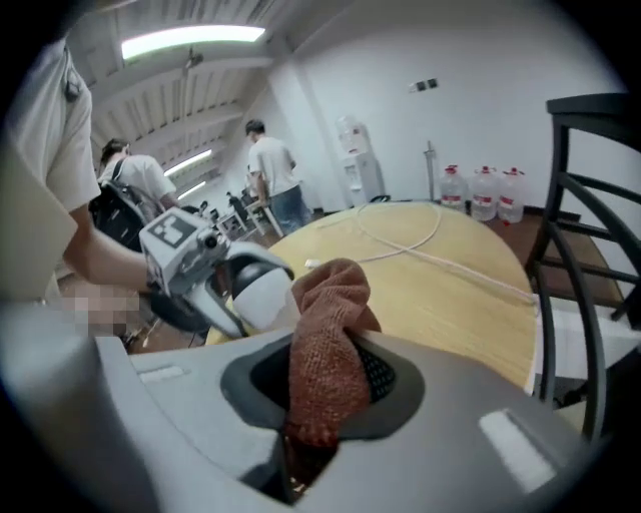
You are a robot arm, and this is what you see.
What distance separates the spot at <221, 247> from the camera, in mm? 186 millimeters or so.
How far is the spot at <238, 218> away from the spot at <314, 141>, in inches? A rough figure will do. Somewhere around 135 inches.
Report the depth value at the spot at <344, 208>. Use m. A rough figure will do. Approximately 2.23 meters.
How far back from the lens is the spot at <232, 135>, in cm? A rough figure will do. The spot at <232, 135> sits about 295 centimeters away.
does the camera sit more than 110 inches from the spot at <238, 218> Yep
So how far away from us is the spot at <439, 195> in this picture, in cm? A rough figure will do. 142 centimeters, roughly.
